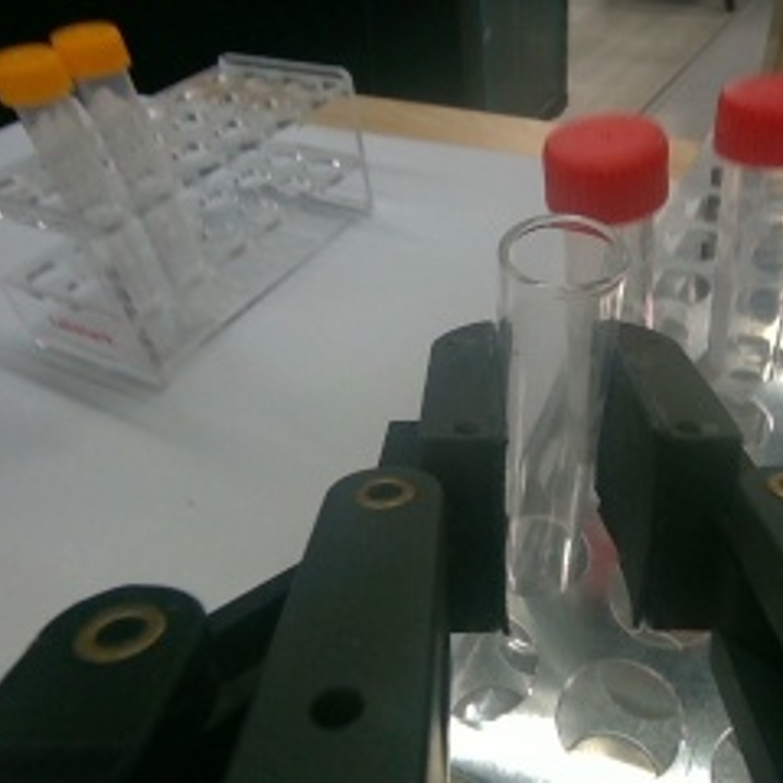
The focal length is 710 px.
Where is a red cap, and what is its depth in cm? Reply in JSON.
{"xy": [608, 148], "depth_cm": 11.5}
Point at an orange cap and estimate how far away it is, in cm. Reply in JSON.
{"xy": [24, 70], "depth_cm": 21.1}
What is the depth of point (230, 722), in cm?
6.0
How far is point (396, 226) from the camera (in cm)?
37.0
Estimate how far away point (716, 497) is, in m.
0.078
